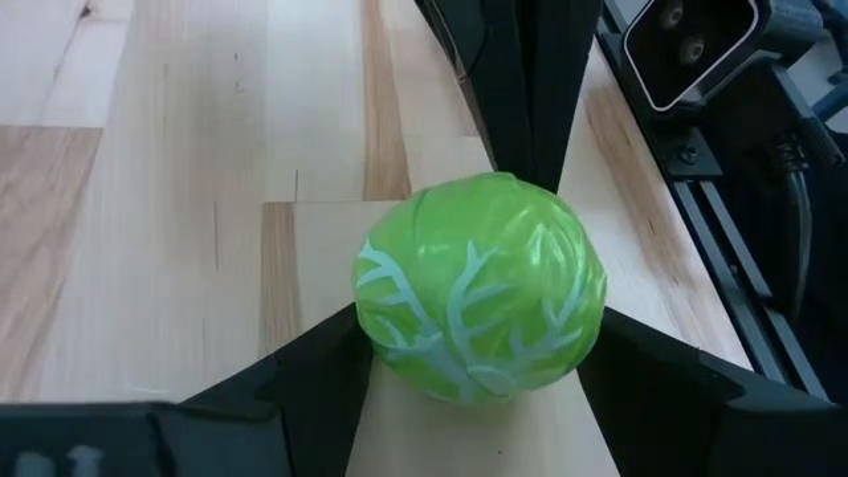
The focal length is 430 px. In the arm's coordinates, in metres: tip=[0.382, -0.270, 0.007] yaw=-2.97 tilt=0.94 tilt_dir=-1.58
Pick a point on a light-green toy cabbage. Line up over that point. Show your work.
Light-green toy cabbage: at (480, 308)
Going straight down, the gripper lands at: (468, 317)
Gap right in the picture: about -0.008 m, ignoring height (the point only appears right of the landing spot because of the viewpoint)
Gap up in the picture: about -0.013 m, ignoring height (the point only appears above the landing spot because of the viewpoint)
Picture right, in the arm's axes = (cos(yaw), sin(yaw)) = (cos(-2.97), sin(-2.97)) = (-0.985, -0.171)
Picture up, in the arm's axes = (-sin(yaw), cos(yaw)) = (0.171, -0.985)
Move = gap right * picture right + gap up * picture up = -0.008 * (-0.985, -0.171) + (-0.013) * (0.171, -0.985) = (0.006, 0.014) m
Target = tip + move = (0.382, -0.270) + (0.006, 0.014) = (0.388, -0.256) m
Length of the move = sqrt(0.006^2 + 0.014^2) = 0.015 m
Already lined up (within 0.02 m)? 0.015 < 0.02, so yes
